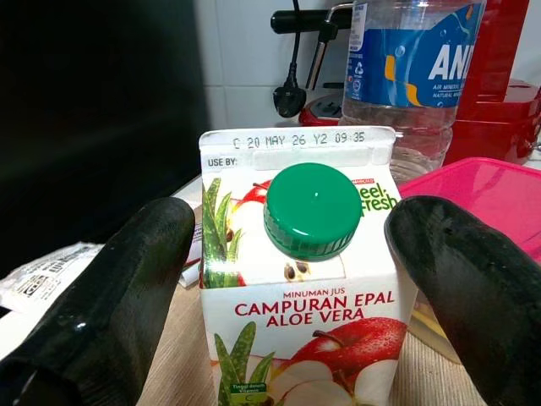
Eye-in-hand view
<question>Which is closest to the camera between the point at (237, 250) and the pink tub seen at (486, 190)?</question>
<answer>The point at (237, 250).</answer>
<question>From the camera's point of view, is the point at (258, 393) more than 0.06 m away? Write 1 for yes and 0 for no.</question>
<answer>1</answer>
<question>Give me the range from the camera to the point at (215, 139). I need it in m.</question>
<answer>Approximately 0.11 m.</answer>
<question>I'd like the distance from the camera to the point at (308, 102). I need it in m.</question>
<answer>Approximately 0.51 m.</answer>
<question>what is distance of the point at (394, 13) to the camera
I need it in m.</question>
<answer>Approximately 0.15 m.</answer>
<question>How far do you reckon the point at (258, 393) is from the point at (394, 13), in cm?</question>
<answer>Approximately 16 cm.</answer>
